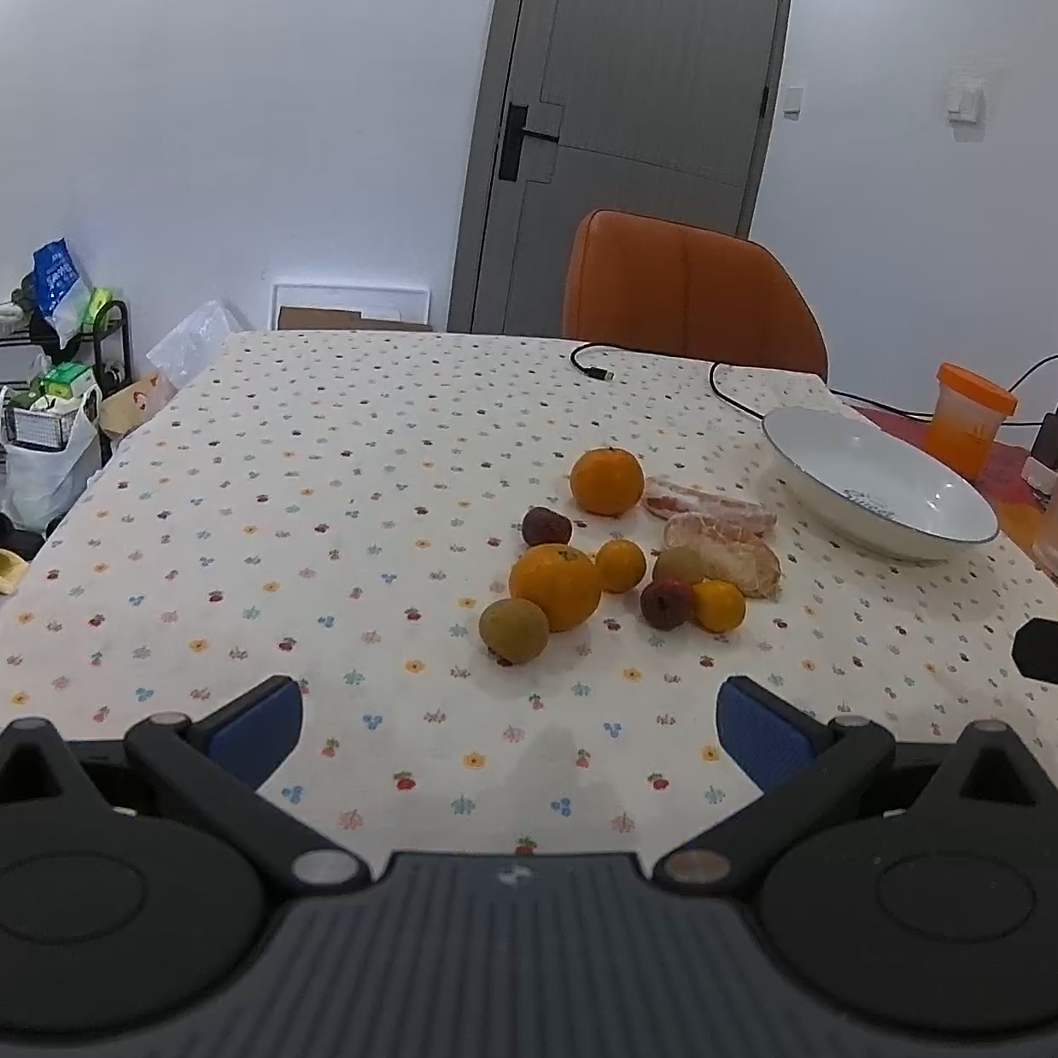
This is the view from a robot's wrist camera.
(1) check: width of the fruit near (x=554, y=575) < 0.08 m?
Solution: yes
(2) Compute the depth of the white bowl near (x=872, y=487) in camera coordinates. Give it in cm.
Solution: 47.0 cm
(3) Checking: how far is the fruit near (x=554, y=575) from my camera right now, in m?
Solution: 0.265 m
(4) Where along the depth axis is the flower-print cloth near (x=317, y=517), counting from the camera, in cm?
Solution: 32.6 cm
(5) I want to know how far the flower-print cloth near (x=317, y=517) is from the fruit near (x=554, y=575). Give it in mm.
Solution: 138 mm
